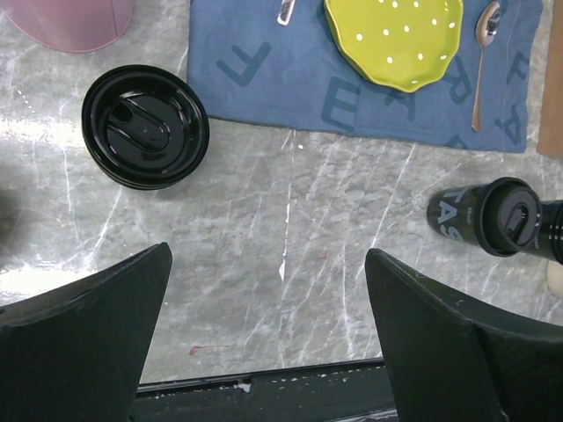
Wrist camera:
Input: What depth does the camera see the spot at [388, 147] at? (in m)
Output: 0.431 meters
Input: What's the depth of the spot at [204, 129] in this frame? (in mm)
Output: 275 millimeters
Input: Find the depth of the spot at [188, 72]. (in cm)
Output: 33.2 centimeters
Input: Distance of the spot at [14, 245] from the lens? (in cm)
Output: 29.5 centimeters
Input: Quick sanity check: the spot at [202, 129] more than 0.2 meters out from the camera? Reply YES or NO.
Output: YES
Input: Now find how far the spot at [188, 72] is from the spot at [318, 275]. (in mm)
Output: 259 millimeters
